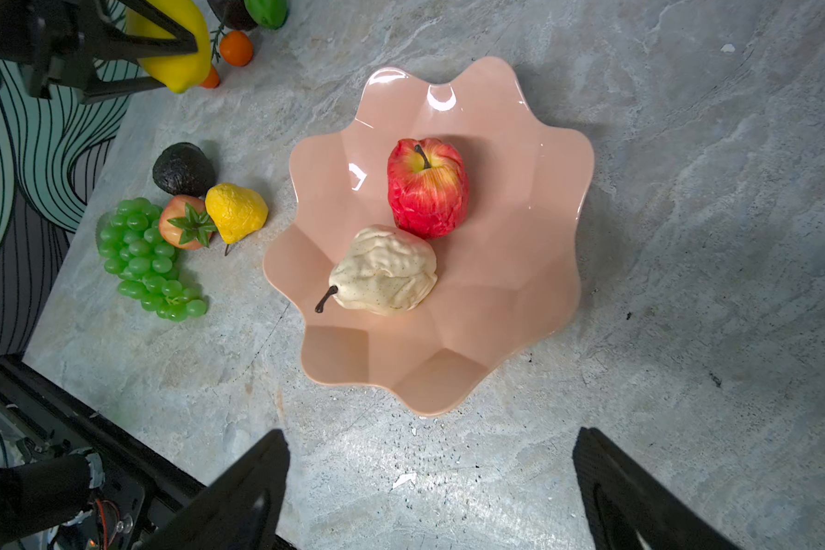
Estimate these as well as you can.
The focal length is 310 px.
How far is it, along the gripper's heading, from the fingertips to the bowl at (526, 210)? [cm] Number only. 17.2
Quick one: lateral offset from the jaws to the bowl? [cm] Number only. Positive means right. 7.7
